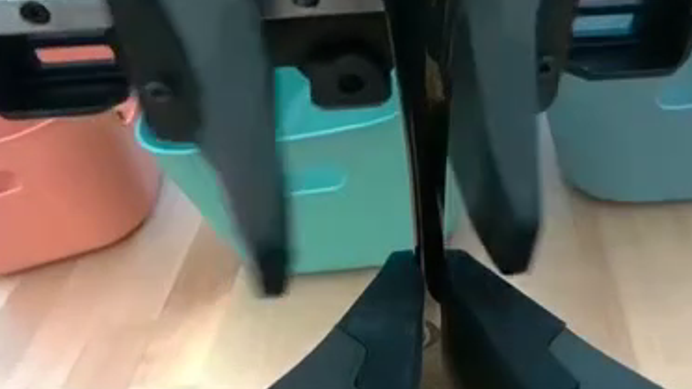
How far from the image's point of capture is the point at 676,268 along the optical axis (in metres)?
0.326

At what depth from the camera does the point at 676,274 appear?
32.3cm

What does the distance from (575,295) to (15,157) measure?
14.24 inches

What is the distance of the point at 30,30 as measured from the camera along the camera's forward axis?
0.140m

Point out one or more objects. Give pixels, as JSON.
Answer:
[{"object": "thin dark fork", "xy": [419, 71]}]

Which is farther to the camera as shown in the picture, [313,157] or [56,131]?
[56,131]

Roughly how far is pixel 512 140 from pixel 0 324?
0.452 m

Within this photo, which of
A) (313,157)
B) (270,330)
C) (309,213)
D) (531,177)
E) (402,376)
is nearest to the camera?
(402,376)

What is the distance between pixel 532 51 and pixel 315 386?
8.3 cm

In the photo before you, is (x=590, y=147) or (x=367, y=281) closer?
(x=590, y=147)

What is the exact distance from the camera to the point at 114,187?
45.3 centimetres

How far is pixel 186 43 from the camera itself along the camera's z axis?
0.124m

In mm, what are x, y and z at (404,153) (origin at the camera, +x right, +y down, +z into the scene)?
(30, -21, 306)

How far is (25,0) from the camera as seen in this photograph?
0.443ft

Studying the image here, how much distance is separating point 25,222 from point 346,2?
38.9 cm

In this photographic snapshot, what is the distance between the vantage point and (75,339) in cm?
41.7

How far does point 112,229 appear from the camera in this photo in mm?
470

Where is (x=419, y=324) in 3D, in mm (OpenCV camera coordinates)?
(9, 16, 77)
